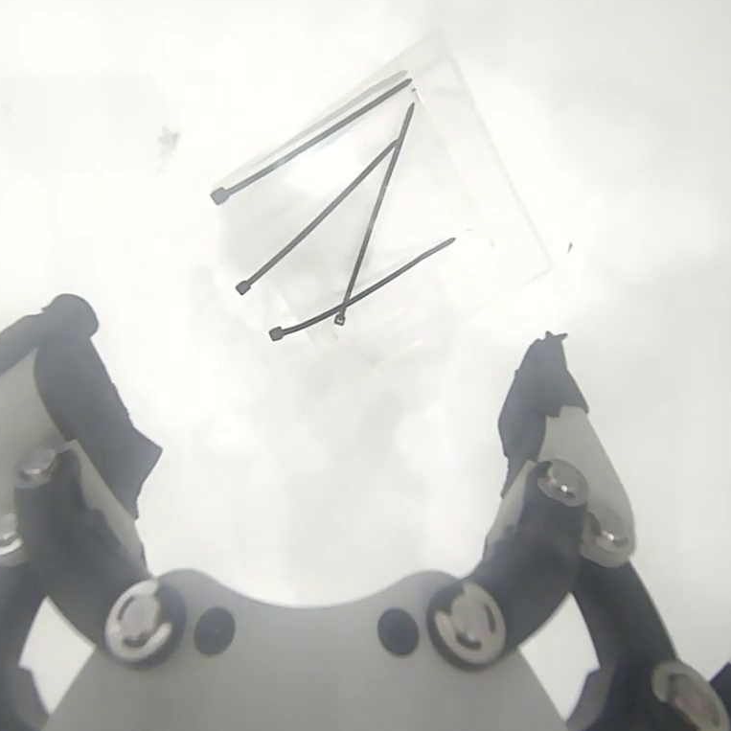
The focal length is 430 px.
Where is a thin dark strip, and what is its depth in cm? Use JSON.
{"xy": [242, 286], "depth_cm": 20.6}
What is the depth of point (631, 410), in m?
0.219
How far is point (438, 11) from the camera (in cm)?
17.5
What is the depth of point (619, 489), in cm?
8.6
